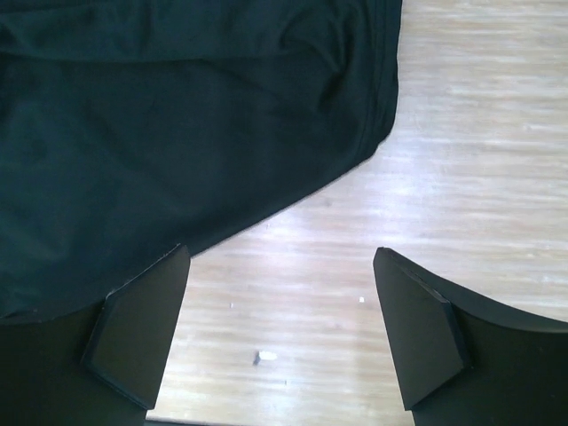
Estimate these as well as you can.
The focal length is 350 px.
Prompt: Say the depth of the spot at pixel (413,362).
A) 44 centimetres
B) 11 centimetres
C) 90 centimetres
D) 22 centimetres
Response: B

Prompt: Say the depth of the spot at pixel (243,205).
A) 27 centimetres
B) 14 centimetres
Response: A

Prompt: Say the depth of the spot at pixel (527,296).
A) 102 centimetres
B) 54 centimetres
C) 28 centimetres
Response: C

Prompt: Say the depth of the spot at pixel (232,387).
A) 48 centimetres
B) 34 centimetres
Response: B

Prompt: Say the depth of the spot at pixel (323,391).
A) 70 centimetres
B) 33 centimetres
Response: B

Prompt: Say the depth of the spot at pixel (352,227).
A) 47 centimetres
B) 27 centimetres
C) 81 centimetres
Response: B

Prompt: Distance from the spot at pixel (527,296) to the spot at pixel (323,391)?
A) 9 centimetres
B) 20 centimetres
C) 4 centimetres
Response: B

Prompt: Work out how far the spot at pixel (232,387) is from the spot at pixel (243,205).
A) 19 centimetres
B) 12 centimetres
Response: A

